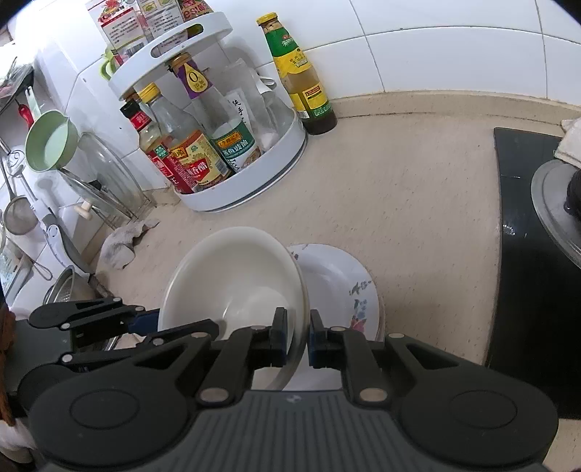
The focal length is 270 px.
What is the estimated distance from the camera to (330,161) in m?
0.44

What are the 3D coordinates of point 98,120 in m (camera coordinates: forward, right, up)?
(0.463, -0.463, 0.311)

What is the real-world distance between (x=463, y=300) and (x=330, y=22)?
0.49m

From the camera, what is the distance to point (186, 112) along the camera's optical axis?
0.37 meters

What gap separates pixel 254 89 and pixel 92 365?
455mm

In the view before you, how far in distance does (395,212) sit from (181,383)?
305 mm

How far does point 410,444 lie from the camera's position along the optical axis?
38 millimetres

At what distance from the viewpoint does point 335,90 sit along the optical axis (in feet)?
1.60

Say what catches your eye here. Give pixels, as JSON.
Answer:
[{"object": "black glass cooktop", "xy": [537, 291]}]

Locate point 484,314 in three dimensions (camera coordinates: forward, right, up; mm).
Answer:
(195, 172, -57)

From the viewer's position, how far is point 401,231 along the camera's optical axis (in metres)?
0.29

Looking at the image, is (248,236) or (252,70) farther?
(252,70)

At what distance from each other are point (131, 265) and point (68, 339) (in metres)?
0.47

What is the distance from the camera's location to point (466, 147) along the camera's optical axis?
0.32 metres

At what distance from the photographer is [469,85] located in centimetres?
33.3

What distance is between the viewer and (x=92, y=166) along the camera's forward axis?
1.770 ft

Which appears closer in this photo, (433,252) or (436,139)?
(433,252)

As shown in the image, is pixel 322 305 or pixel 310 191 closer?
pixel 322 305
